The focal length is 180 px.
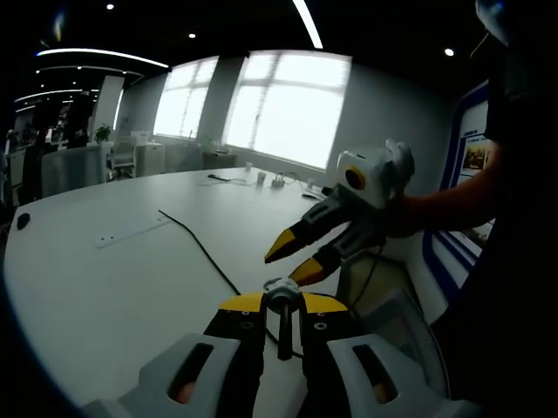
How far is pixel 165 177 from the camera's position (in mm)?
1019

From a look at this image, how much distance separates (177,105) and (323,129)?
3.255m

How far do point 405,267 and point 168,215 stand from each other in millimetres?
2897

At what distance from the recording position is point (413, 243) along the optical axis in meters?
2.116

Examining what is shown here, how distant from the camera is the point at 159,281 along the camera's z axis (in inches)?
12.50

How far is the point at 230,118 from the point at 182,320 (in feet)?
10.103

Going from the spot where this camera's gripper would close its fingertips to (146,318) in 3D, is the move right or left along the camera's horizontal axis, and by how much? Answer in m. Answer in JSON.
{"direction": "left", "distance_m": 0.251}

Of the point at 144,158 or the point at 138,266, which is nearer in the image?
the point at 138,266

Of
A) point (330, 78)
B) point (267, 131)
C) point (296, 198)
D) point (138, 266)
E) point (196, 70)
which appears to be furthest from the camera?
point (196, 70)

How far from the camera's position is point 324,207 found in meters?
0.232

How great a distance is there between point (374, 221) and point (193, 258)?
0.430 m

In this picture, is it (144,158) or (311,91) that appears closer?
(311,91)

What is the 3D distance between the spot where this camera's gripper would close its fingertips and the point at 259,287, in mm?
322

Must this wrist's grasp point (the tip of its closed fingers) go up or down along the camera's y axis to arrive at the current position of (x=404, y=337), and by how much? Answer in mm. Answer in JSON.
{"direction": "down", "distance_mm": 135}

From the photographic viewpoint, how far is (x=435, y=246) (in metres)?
1.523

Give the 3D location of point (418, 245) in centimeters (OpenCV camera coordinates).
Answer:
(182.6, 46.2, 197.4)

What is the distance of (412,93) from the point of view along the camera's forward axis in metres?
1.605

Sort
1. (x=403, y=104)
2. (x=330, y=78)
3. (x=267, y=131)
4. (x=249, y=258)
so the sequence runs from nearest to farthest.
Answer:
1. (x=249, y=258)
2. (x=403, y=104)
3. (x=330, y=78)
4. (x=267, y=131)

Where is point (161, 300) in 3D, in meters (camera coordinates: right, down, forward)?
(-0.239, 0.178, 0.275)

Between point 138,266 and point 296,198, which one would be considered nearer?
point 138,266

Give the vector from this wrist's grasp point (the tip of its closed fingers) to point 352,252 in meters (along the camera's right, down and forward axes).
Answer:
(0.070, -0.014, 0.066)

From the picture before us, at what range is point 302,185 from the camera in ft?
6.156

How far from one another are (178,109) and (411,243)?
16.454 feet

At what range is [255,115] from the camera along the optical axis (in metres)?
2.546

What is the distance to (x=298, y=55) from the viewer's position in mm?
2074

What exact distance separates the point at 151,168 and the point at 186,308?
353.5 cm

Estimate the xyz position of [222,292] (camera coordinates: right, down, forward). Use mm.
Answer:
(-131, 177, 360)
